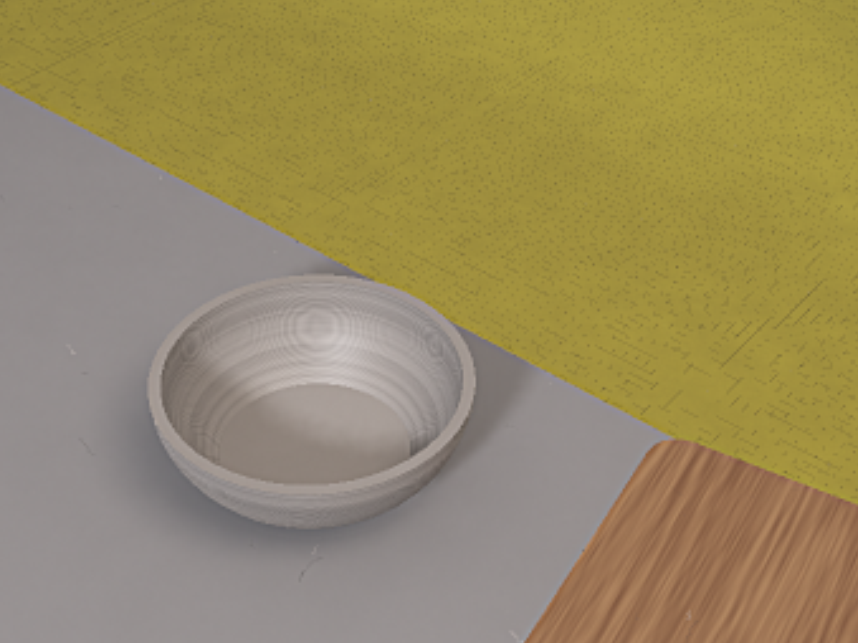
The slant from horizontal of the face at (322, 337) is 58°.
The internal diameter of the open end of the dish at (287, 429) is 5 inches.
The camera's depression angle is 40°.
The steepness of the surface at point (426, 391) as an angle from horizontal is 56°.
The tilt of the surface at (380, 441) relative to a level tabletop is 0°.
